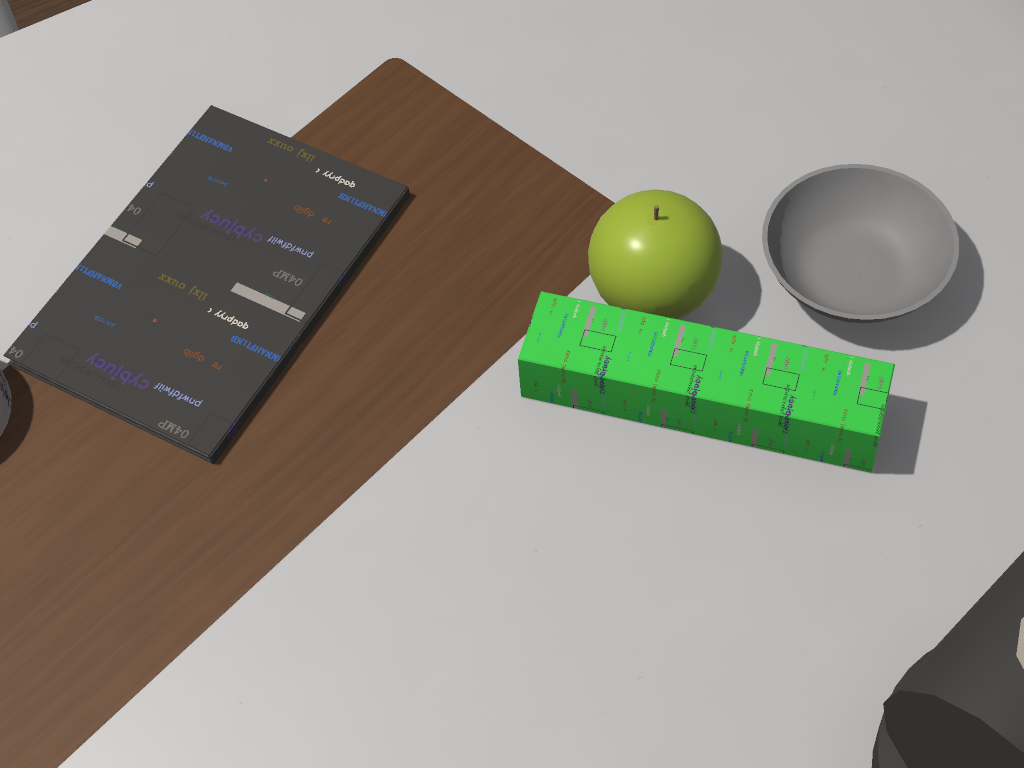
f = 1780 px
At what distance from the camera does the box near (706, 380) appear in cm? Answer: The depth is 95.3 centimeters.
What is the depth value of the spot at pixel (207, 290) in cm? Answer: Depth: 103.9 centimeters.
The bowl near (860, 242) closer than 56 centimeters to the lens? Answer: No
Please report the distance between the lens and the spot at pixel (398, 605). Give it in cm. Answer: The camera is 93.4 centimeters from the spot at pixel (398, 605).
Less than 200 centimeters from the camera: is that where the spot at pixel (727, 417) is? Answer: Yes
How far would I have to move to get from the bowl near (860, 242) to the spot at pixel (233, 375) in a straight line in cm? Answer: About 37.1 centimeters apart.
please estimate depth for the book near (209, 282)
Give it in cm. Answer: The camera is 104.2 centimeters from the book near (209, 282).
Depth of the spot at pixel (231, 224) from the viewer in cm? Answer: The spot at pixel (231, 224) sits about 106.5 centimeters away.
